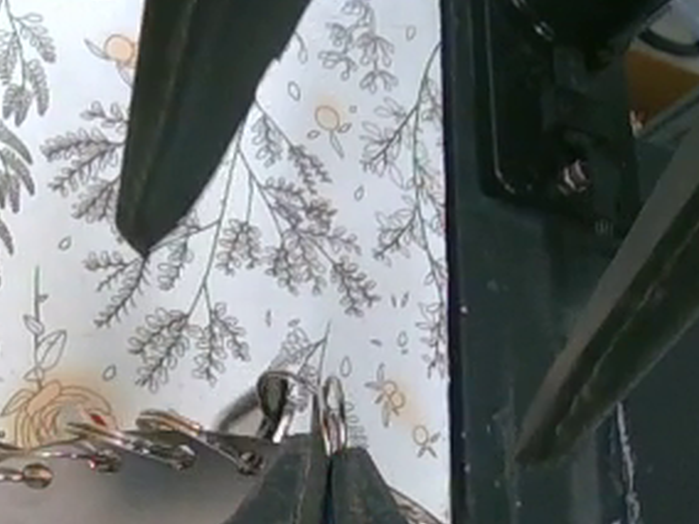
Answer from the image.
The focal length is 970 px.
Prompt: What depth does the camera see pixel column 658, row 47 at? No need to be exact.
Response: 42 centimeters

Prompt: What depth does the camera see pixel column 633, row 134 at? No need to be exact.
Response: 39 centimeters

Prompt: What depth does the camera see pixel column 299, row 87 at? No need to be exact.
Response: 32 centimeters

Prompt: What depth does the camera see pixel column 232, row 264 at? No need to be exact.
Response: 28 centimeters

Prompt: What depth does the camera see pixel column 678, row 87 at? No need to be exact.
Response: 42 centimeters

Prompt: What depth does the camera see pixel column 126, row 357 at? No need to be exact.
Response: 25 centimeters

